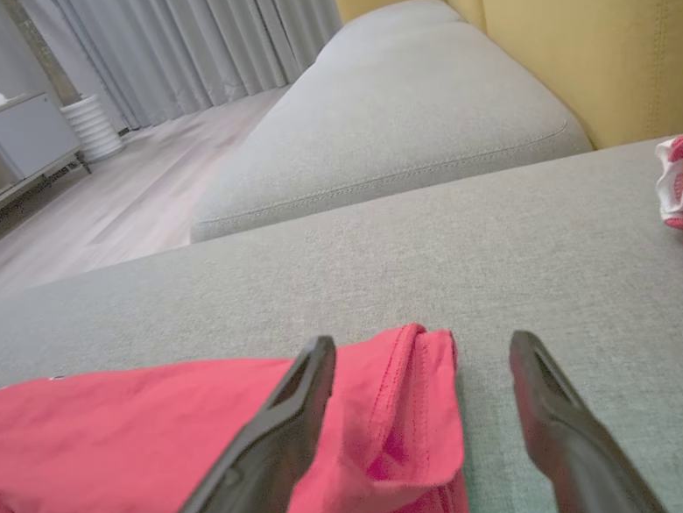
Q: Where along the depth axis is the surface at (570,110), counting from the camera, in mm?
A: about 547 mm
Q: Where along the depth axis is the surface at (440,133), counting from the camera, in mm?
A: about 547 mm
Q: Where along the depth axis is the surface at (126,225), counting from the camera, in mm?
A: about 1865 mm
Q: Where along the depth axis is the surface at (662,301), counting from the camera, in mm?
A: about 174 mm
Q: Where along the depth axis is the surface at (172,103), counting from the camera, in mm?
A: about 3750 mm
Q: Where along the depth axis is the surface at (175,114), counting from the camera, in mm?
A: about 3801 mm
